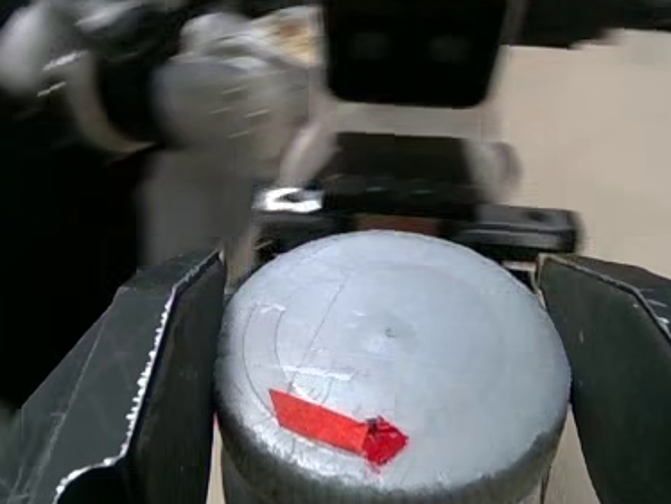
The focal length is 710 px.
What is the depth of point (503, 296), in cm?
9.5
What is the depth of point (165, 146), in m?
0.33
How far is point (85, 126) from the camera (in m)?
0.33
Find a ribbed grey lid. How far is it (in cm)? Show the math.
Location: (402, 329)
Opposite edges: (217, 387), (567, 387)
Span in pixels = 567 - 217 = 350 px
Actual span: about 4.2 cm
Distance = focal length * actual span / span in pixels = 710 * 4.2 / 350 = 8.5 cm
